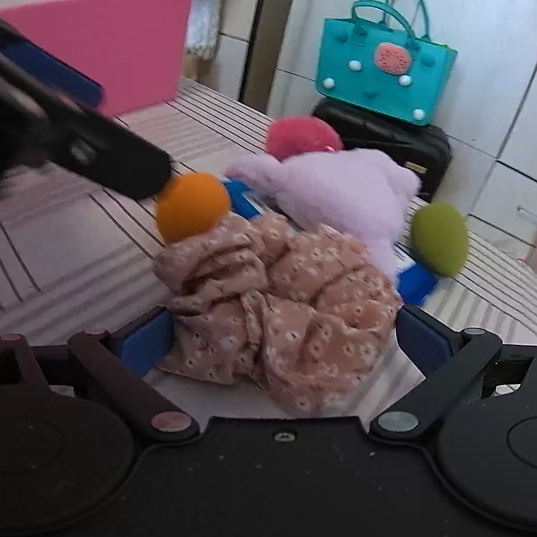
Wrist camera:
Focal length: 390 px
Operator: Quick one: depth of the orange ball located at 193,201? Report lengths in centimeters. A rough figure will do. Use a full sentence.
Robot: The range from the camera to the orange ball located at 193,201 is 19cm.
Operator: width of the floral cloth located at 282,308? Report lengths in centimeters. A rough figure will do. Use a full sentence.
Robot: Edge to edge, the floral cloth located at 282,308 spans 6cm.
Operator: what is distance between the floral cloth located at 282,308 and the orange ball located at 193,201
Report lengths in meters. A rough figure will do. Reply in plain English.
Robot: Straight-line distance, the floral cloth located at 282,308 to the orange ball located at 193,201: 0.08m.
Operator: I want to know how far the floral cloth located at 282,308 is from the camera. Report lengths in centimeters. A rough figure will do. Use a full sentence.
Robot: From the lens, the floral cloth located at 282,308 is about 13cm away.
